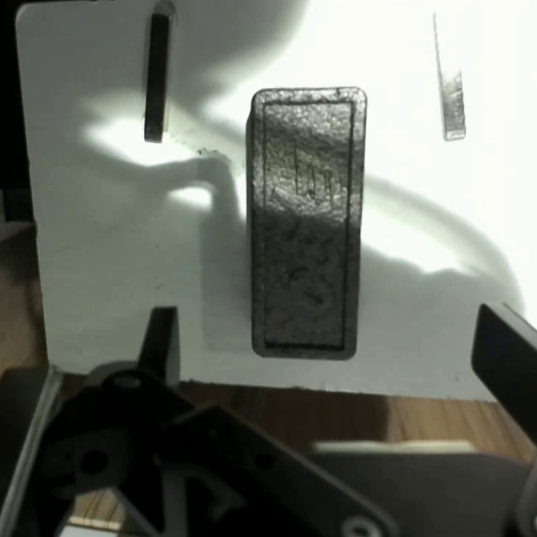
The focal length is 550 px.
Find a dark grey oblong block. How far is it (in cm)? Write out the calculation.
Location: (306, 224)
Edge pixels: (298, 357), (307, 88)
Size in the image = sqrt((307 - 298)^2 + (357 - 88)^2) = 269 px
True size ≈ 13.2 cm
Distance = focal length * true size / size in the image = 550 * 13.2 / 269 = 27.0 cm
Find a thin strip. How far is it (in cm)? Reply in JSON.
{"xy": [157, 78], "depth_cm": 27.9}
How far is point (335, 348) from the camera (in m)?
0.28
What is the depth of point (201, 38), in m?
0.27
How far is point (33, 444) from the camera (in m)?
0.09
